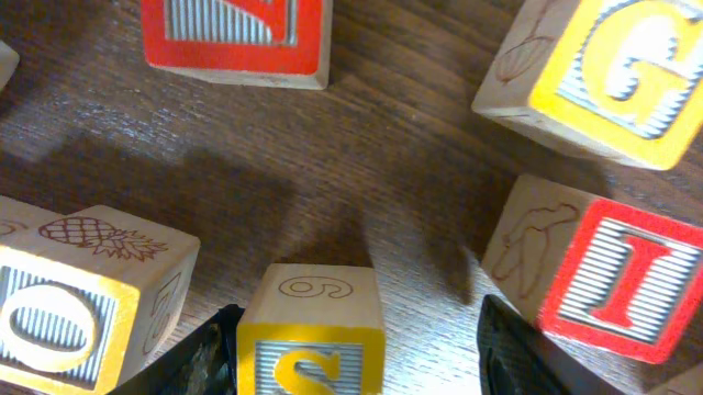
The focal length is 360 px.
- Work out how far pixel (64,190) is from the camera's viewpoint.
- It's 10.0 centimeters away.
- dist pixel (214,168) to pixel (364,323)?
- Around 6.0 centimeters.
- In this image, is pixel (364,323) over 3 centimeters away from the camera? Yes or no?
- Yes
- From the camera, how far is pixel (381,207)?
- Around 10.1 centimeters.
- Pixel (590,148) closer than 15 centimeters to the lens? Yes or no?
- Yes
